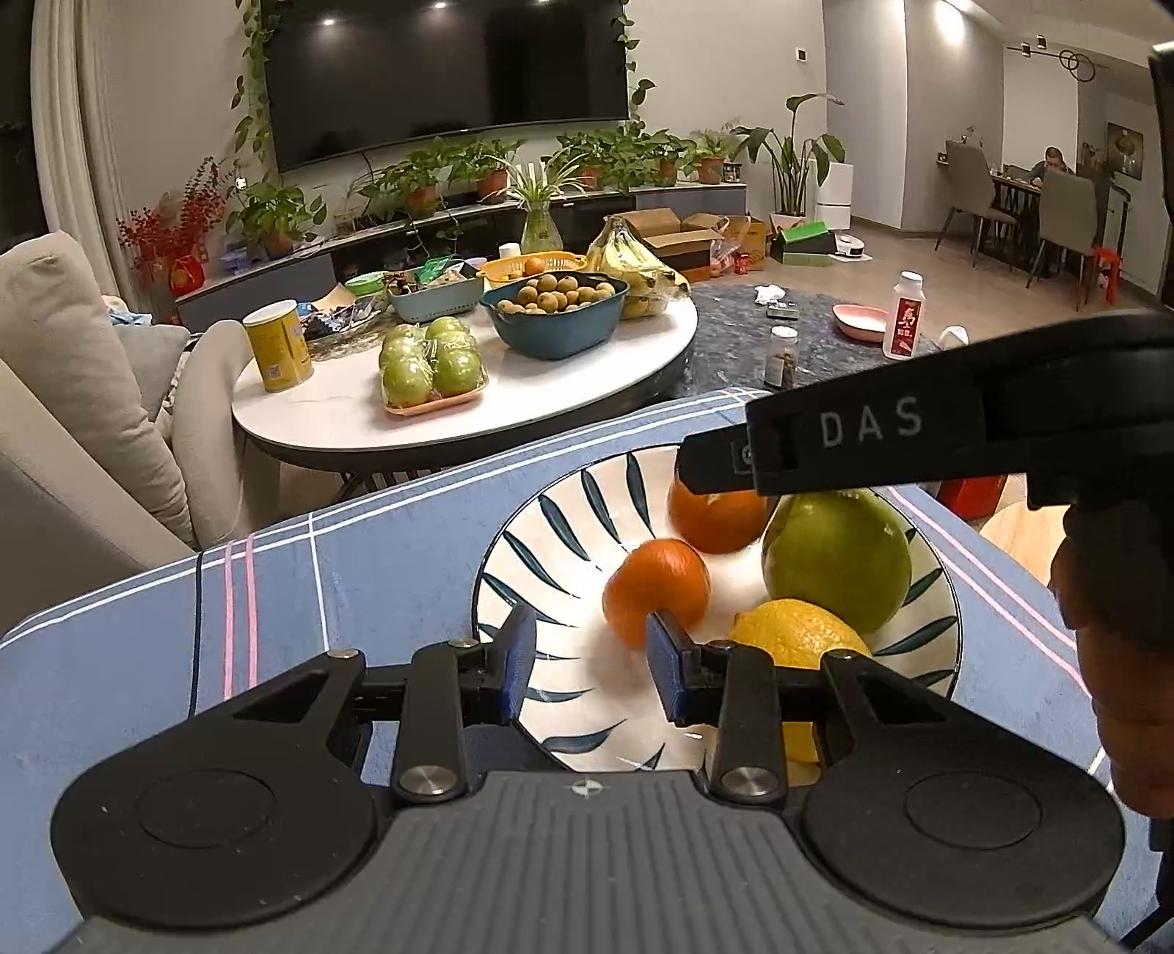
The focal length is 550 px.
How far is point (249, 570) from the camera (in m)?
0.251
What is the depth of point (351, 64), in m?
1.598
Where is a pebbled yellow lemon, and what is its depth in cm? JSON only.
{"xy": [796, 635], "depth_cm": 14.9}
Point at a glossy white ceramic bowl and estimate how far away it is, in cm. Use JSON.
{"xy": [513, 542], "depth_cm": 21.8}
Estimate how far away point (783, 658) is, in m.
0.146
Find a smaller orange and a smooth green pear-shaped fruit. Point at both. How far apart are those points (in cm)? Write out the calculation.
Smaller orange: at (656, 591), depth ~ 18.5 cm
Smooth green pear-shaped fruit: at (836, 561), depth ~ 16.8 cm
Offset in the image plane ~ 6.0 cm
Depth offset = 18.5 - 16.8 = 1.7 cm
Total distance = sqrt(offset in the image plane**2 + depth offset**2) = sqrt(6.0**2 + 1.7**2) = 6.2 cm
